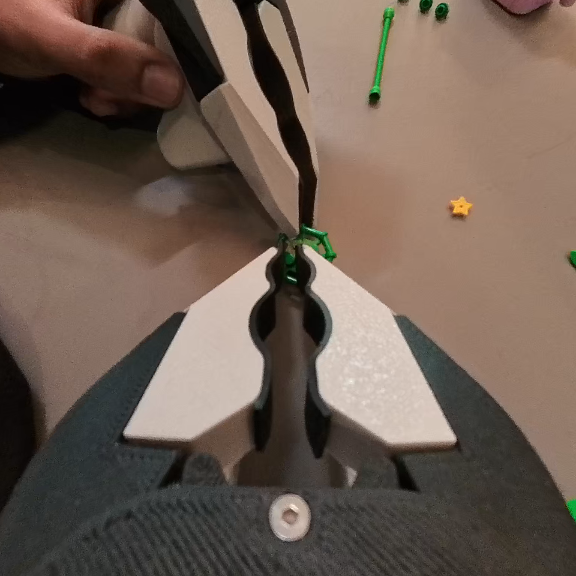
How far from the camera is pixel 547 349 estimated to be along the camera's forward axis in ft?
0.48

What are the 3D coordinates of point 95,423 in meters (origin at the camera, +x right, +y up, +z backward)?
(-0.037, -0.026, -0.068)

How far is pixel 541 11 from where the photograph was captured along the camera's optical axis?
0.673ft

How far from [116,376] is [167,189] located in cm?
13.1

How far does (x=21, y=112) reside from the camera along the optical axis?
204mm

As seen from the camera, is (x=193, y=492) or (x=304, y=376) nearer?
(x=193, y=492)

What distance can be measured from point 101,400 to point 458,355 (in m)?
0.14

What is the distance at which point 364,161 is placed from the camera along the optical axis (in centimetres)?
18.1

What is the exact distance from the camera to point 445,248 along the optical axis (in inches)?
6.45

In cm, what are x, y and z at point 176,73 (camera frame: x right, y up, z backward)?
(-4.5, 8.7, -13.8)

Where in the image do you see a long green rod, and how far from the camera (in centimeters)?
(380, 58), 19.7 centimeters

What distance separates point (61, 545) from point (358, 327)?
69mm

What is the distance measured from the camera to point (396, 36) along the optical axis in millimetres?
207

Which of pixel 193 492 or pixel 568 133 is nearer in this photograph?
pixel 193 492

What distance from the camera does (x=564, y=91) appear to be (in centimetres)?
18.7

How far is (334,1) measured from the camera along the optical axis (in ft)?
0.72

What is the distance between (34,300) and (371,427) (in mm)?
173
